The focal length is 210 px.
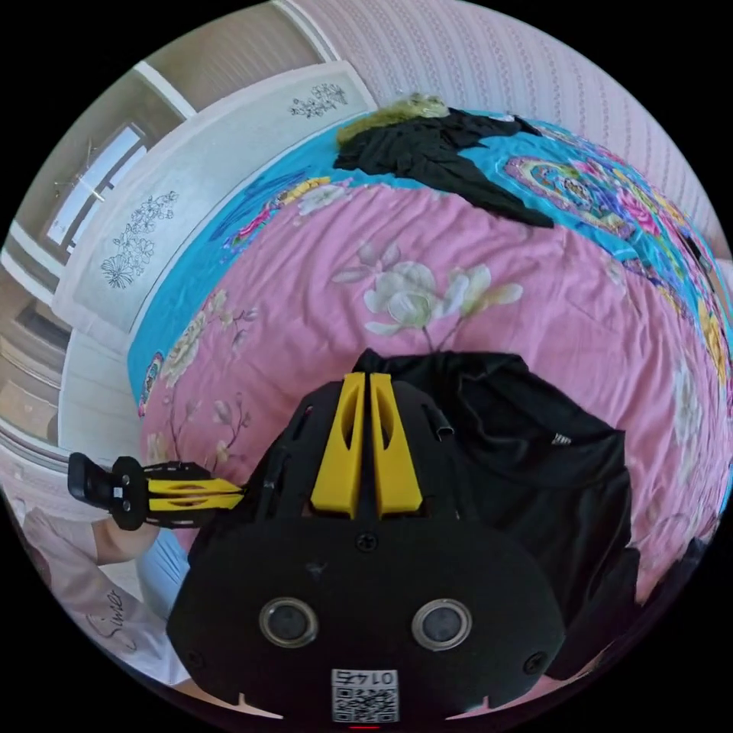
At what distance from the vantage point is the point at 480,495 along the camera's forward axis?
0.458 feet

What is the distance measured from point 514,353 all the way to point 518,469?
0.092m

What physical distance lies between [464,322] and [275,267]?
28.3cm

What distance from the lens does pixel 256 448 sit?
0.214 meters

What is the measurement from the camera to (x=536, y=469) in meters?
0.126

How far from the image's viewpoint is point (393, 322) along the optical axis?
20.6 centimetres

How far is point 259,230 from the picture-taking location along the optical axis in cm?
40.8

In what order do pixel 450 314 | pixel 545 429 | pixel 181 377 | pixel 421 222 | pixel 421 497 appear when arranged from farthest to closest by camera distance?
pixel 181 377
pixel 421 222
pixel 450 314
pixel 545 429
pixel 421 497

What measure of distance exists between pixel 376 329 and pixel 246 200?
0.800 meters

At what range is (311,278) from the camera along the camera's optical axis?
25.6cm

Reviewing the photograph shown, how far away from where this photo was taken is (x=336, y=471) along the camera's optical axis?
0.221ft

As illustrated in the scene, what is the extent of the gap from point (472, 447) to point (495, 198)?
1.088 ft

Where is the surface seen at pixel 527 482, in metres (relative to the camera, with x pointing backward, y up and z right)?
(-0.127, -0.086, 0.128)

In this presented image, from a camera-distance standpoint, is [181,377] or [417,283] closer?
[417,283]

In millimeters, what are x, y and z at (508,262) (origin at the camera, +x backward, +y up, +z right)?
(-179, 116, 151)

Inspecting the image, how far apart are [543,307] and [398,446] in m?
0.194

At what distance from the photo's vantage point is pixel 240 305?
0.303 metres

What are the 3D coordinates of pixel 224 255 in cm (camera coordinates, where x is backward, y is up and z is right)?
(-44.0, 30.6, -36.8)

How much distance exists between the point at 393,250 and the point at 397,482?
0.248 metres

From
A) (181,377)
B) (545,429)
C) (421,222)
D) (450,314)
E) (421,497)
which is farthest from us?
(181,377)

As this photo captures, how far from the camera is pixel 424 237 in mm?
224

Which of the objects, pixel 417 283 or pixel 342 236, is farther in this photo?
pixel 342 236

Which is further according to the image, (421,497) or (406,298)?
(406,298)
